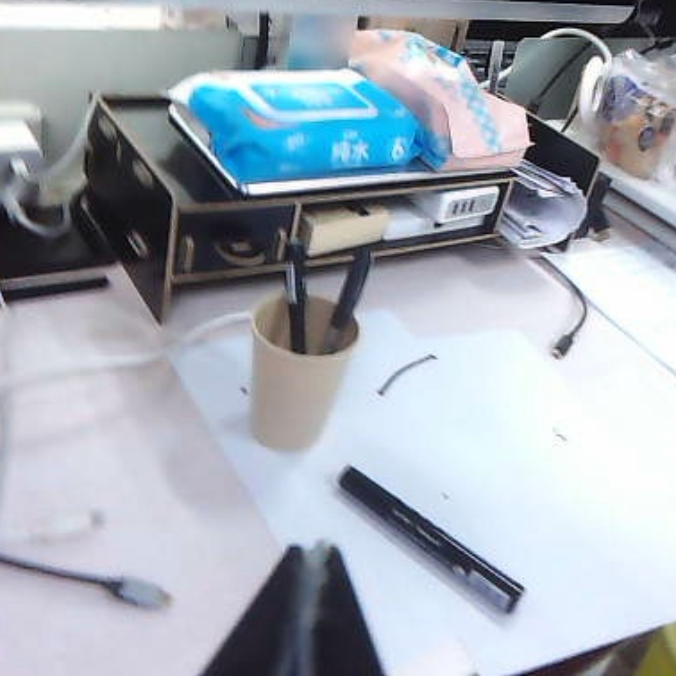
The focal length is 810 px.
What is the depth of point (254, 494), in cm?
52.9
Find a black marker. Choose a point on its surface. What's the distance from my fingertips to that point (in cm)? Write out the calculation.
Where the fingertips would meet: at (316, 574), depth ≈ 9.5 cm
Black marker: at (403, 519), depth ≈ 52.3 cm
Forward = object depth - fingertip depth = 52.3 - 9.5 = 42.8 cm
Right of the fingertips ≈ 1.4 cm
Down from the fingertips ≈ 13.6 cm
Straight-line distance = √(forward² + right² + down²) = √(42.8² + 1.4² + 13.6²) = 44.9 cm
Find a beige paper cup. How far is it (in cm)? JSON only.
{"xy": [295, 385], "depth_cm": 53.0}
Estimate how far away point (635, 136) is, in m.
0.998
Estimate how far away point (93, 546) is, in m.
0.471
